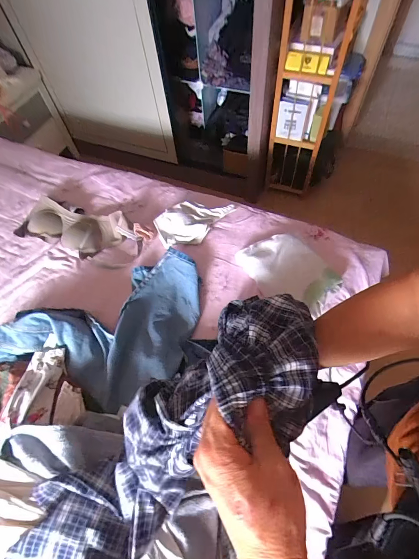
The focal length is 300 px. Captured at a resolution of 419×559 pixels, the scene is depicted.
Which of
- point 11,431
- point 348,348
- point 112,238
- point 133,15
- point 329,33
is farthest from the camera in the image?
point 329,33

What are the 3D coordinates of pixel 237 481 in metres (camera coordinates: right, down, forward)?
(0.018, 0.130, 0.192)

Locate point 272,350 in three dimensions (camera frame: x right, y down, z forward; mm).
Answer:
(55, 63, 261)

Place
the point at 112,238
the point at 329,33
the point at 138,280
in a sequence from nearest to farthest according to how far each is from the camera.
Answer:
the point at 138,280
the point at 112,238
the point at 329,33

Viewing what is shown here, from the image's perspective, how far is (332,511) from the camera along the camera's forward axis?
593mm

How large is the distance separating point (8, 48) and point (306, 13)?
4.556ft

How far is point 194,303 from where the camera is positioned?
77.6 centimetres

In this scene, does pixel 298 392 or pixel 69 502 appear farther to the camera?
pixel 69 502

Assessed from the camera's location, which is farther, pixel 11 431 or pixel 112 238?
pixel 112 238

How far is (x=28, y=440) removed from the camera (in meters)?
0.54

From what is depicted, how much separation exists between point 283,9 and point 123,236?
89.8 cm

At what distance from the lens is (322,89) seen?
121.0 cm

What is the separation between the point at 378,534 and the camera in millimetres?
297

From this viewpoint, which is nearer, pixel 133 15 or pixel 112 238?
pixel 112 238

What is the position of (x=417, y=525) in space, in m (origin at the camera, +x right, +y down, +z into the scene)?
(0.186, 0.220, 0.266)

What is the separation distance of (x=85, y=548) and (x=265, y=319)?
0.47 metres

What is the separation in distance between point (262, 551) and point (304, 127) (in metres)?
1.46

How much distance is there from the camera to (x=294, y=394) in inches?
9.31

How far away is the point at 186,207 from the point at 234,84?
0.84m

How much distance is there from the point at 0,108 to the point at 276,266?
58.28 inches

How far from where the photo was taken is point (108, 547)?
45.9cm

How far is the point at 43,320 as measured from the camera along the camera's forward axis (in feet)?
2.28

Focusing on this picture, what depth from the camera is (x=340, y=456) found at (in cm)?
63.2
